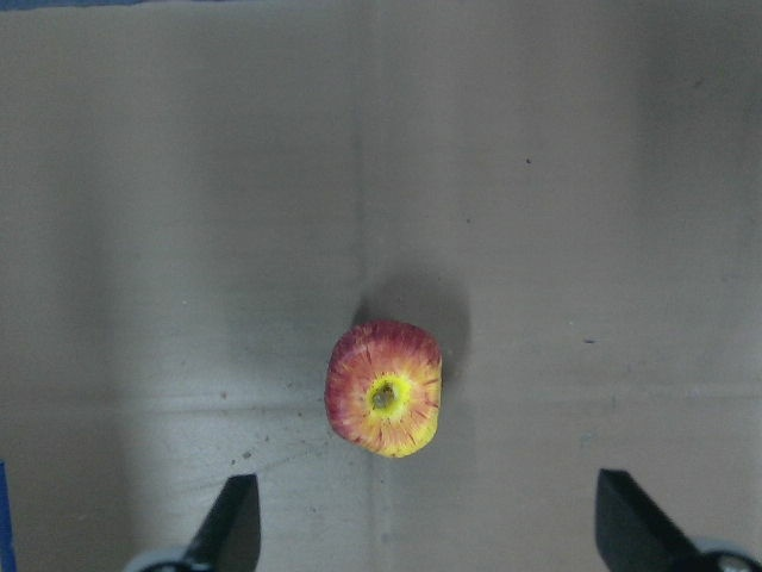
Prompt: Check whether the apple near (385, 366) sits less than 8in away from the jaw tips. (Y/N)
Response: Y

